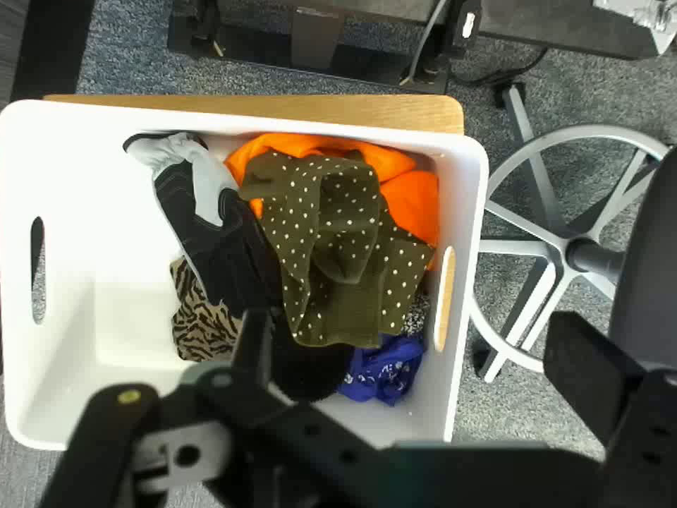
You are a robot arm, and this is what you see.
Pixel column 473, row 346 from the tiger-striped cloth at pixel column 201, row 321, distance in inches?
37.4
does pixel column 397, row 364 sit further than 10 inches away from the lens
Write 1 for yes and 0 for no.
1
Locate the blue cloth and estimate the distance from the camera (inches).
column 384, row 371, 21.3 inches
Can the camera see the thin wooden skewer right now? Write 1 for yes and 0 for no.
0
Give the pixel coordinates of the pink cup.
Not in view
